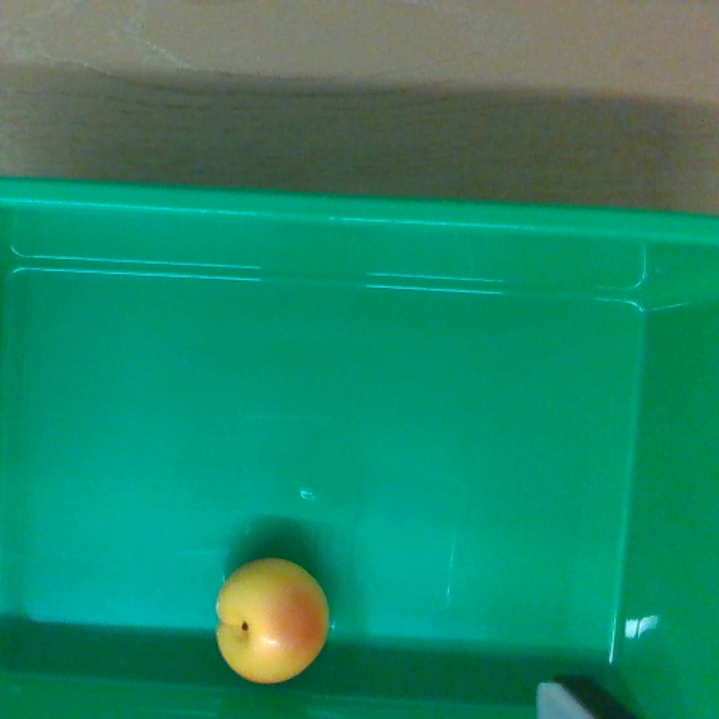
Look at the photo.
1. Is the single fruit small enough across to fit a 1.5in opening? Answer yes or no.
No
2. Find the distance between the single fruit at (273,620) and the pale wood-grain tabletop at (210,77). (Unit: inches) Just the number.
11.2
